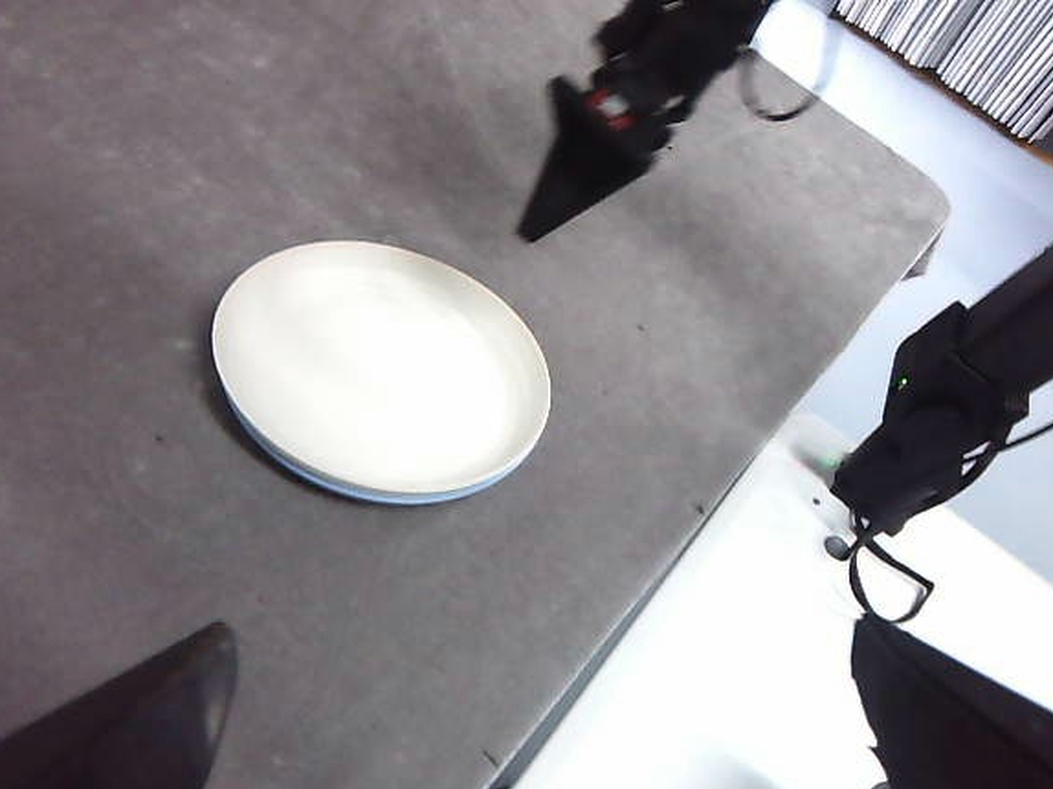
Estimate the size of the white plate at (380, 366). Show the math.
Physical span ≈ 20.7 cm
Edges: (212, 318), (543, 429)
Apparent span = √((543 − 212)² + (429 − 318)²) = 349 px
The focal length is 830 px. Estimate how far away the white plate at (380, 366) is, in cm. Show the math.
Depth = focal length × physical span ÷ apparent span = 830 × 20.7 ÷ 349 = 49.2 cm
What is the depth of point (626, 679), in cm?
47.2
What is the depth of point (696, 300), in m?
0.696
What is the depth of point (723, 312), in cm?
69.8
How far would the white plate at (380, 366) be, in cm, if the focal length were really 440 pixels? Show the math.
Depth = focal length × physical span ÷ apparent span = 440 × 20.7 ÷ 349 = 26.1 cm
